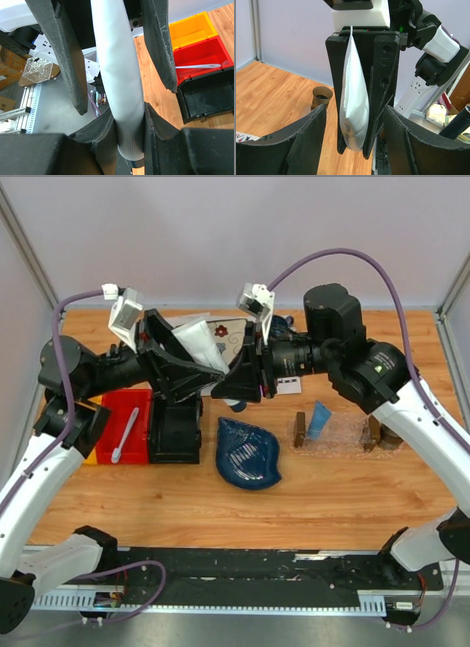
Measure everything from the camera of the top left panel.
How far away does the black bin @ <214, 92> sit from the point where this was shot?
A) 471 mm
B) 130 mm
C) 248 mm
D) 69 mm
A
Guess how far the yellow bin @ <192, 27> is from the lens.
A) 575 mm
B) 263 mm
A
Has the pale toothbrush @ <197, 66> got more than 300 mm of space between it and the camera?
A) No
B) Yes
B
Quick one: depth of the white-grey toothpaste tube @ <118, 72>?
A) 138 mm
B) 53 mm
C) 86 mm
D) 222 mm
C
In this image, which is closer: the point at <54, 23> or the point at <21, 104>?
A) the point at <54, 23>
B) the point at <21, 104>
A
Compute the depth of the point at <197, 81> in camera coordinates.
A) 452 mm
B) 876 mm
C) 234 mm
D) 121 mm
A
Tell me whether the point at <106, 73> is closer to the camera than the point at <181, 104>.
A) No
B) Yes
B
